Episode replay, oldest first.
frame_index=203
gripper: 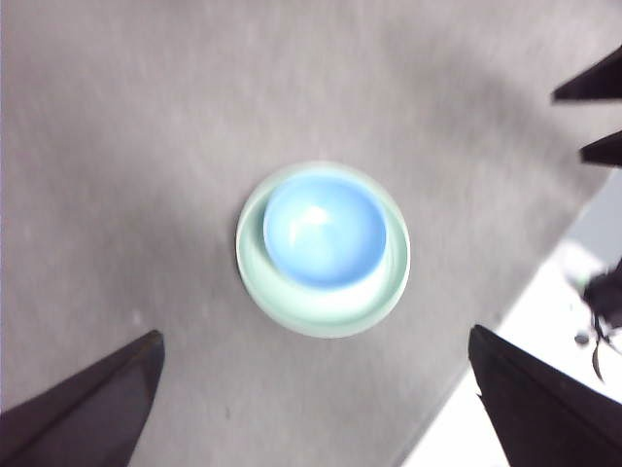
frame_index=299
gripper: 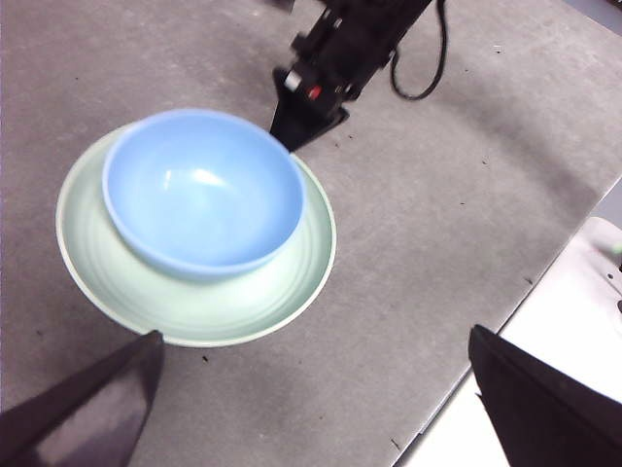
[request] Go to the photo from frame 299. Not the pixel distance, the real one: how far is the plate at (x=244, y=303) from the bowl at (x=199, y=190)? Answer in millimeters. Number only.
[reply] 90
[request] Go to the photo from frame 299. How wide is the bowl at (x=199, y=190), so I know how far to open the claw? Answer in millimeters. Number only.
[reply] 128
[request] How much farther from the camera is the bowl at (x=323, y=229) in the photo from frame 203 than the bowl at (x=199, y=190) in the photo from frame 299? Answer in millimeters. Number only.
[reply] 212
